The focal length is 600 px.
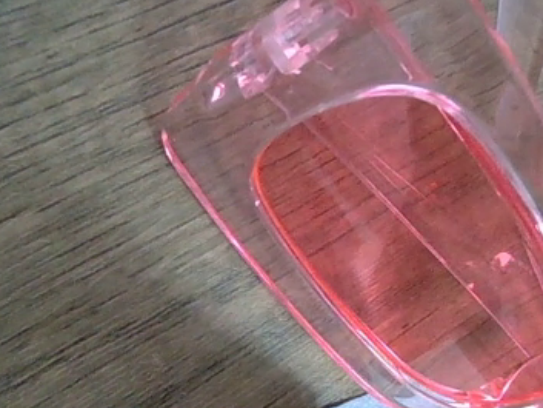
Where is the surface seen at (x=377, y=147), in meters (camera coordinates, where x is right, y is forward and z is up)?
(0.017, 0.095, 0.009)

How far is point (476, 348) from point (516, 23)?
0.06m

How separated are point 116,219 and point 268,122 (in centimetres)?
2.5

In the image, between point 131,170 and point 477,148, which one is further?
point 477,148

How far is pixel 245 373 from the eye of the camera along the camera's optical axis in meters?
0.09

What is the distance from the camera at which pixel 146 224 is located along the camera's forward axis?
83 millimetres

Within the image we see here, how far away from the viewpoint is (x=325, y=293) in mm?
94

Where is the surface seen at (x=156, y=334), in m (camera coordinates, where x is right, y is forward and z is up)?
(-0.016, 0.084, -0.018)

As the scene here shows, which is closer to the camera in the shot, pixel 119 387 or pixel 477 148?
pixel 119 387

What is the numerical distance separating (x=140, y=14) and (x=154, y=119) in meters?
0.01

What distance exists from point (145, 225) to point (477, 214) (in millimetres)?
57

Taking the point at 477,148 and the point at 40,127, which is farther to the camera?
the point at 477,148

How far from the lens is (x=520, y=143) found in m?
0.11

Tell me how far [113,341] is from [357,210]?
0.135 feet

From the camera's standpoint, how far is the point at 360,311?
0.10 m

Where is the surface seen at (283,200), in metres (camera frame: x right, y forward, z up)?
(0.002, 0.090, 0.000)

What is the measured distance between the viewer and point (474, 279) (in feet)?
0.34

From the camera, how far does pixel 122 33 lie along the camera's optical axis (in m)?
0.08

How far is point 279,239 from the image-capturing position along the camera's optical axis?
9.0 cm

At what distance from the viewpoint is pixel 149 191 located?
83 mm
